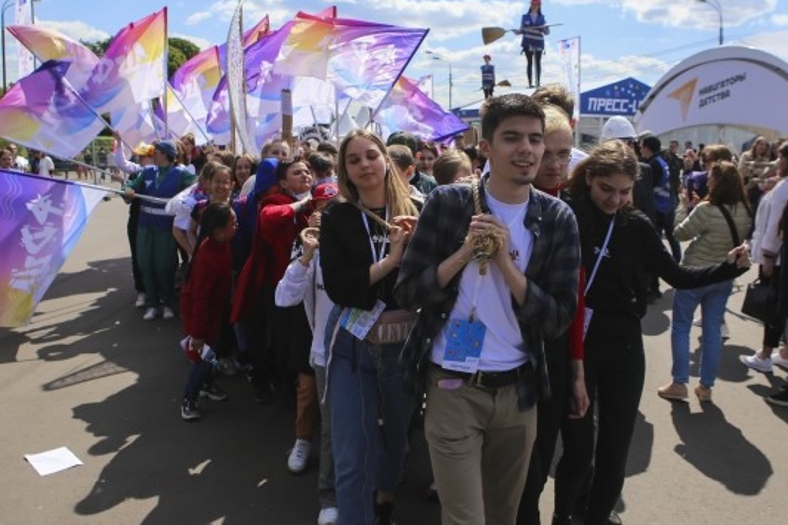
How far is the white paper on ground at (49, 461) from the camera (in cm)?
416.8
